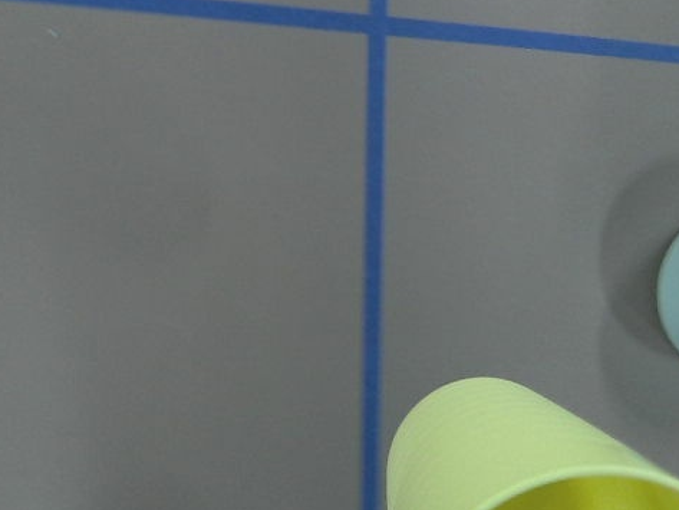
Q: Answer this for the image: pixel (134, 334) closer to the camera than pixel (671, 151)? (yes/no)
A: Yes.
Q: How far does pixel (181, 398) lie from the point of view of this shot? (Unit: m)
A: Estimated at 0.344m.
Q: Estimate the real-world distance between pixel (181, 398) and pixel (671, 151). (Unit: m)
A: The distance is about 0.310m.
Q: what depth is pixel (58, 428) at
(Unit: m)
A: About 0.333m.
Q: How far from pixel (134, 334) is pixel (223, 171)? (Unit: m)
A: About 0.092m, straight-line.
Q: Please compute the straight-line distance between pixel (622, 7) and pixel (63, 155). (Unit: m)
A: About 0.315m apart.
